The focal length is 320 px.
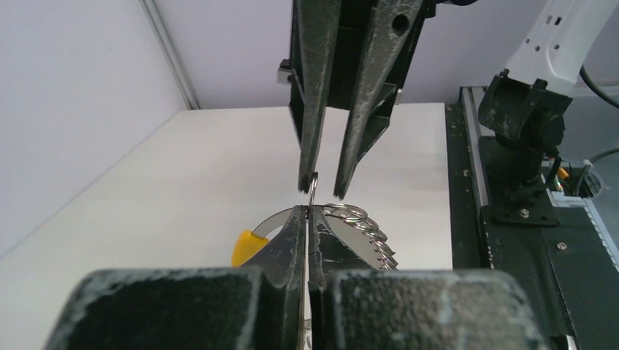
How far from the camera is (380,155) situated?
56.2cm

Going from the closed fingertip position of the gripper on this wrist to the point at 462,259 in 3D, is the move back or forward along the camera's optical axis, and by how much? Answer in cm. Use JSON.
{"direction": "forward", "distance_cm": 23.2}

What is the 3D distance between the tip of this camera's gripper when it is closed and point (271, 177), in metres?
0.423

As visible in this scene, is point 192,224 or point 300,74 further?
point 192,224

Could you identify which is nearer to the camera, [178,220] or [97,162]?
[178,220]

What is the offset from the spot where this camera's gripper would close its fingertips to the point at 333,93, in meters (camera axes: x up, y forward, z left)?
(0.068, 0.042, -0.016)

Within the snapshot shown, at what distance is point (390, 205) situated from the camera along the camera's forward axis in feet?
1.514

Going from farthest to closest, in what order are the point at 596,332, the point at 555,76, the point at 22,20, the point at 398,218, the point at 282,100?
the point at 282,100 → the point at 22,20 → the point at 398,218 → the point at 555,76 → the point at 596,332

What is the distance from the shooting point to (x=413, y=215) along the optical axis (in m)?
0.439

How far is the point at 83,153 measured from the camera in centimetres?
64.3

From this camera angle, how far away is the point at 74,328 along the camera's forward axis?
30mm

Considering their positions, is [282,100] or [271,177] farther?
[282,100]

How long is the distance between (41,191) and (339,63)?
655mm

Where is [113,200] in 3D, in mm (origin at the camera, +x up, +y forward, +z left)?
(-45, 599, 381)

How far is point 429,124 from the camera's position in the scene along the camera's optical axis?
615 mm

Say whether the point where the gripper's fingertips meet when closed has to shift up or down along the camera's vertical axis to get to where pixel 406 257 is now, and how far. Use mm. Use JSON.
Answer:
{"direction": "down", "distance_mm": 82}

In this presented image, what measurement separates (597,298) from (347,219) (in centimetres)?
31.0

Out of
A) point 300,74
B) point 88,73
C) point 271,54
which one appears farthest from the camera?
point 271,54

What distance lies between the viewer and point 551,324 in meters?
0.298

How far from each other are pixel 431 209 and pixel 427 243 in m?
0.061

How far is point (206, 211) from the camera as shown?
528 millimetres

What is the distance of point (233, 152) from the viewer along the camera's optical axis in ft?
2.173

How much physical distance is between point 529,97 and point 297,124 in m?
0.315

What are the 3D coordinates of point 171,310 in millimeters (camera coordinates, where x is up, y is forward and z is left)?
(-13, 31, 14)

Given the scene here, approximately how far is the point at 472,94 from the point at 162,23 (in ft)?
2.516

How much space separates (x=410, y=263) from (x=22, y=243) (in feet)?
2.107

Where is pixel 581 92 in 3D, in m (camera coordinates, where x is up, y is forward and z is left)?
(0.164, 0.600, -0.519)
